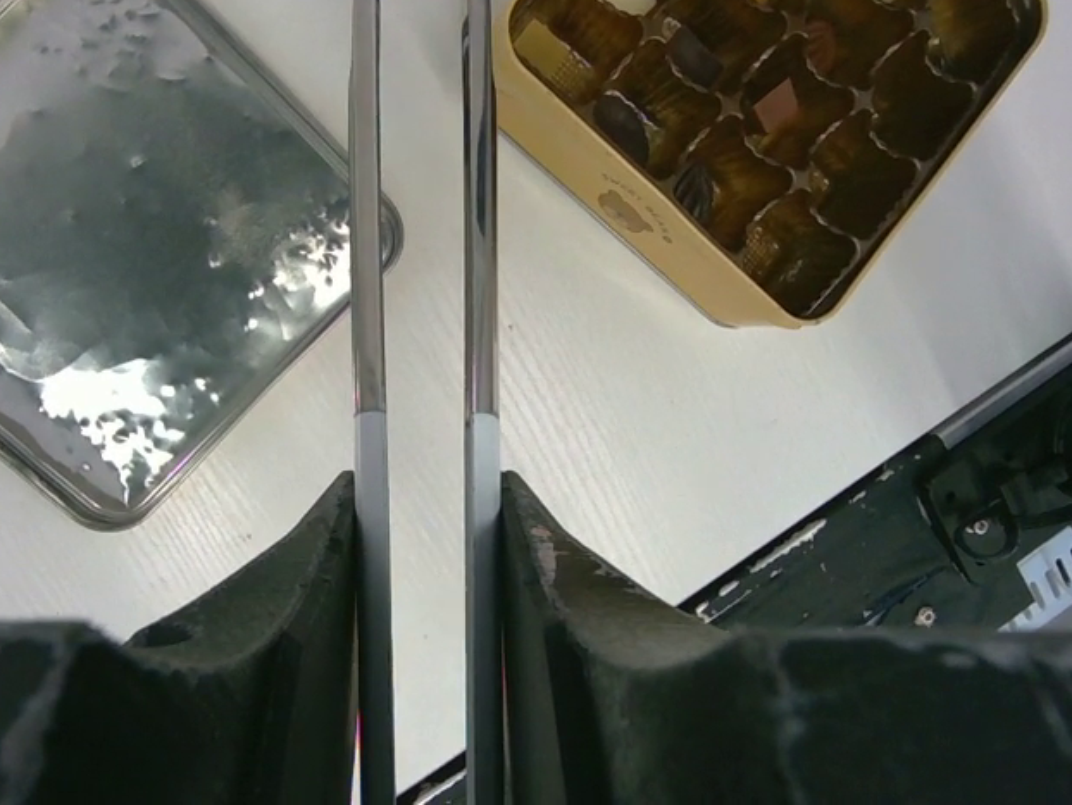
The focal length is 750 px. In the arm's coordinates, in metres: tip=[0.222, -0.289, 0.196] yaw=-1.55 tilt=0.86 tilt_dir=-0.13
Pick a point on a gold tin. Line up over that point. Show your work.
Gold tin: at (750, 119)
Where the gripper would land: (364, 420)
Gap right in the image ≈ 0.160 m
Gap up in the image ≈ 0.127 m
Image right, in the arm's axes = (cos(yaw), sin(yaw)) = (cos(-1.55), sin(-1.55)) = (0.021, -1.000)
Image up, in the arm's axes = (-sin(yaw), cos(yaw)) = (1.000, 0.021)
Move = gap right × image right + gap up × image up = 0.160 × (0.021, -1.000) + 0.127 × (1.000, 0.021) = (0.130, -0.157) m
Goal = tip + move = (0.222, -0.289) + (0.130, -0.157) = (0.352, -0.446) m
Length of the move = √(0.130² + (-0.157)²) = 0.204 m
Already lined up (within 0.02 m)? 0.204 ≥ 0.02, so no
